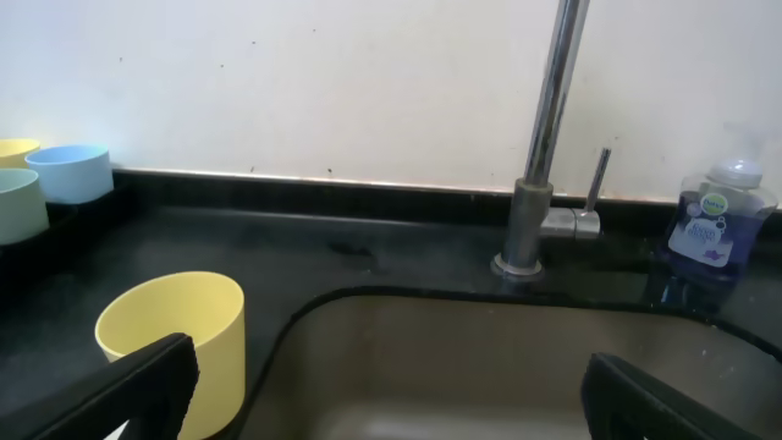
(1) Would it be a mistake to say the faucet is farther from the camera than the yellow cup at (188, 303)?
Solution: no
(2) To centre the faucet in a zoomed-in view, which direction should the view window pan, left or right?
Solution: right
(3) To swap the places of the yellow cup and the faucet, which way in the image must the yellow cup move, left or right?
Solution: right
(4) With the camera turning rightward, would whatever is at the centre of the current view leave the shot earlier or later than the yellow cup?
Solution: later
